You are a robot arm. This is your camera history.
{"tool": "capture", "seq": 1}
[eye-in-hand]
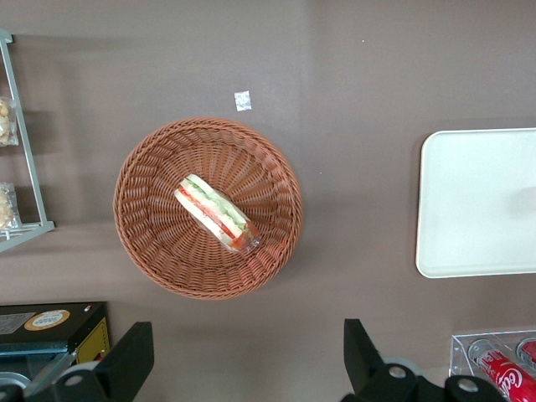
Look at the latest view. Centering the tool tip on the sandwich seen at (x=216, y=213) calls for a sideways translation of 6.3 cm to the left.
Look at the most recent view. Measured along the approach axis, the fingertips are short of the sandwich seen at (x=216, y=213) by 30.5 cm.
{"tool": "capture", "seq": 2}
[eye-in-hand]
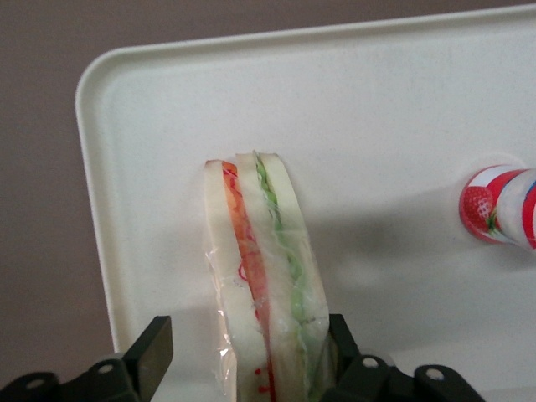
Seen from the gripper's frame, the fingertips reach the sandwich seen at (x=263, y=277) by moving 0.9 cm to the right, 2.7 cm up and 2.5 cm back.
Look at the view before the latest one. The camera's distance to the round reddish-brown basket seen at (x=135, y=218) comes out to 53.2 cm.
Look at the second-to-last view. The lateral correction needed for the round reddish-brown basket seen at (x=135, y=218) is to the left.
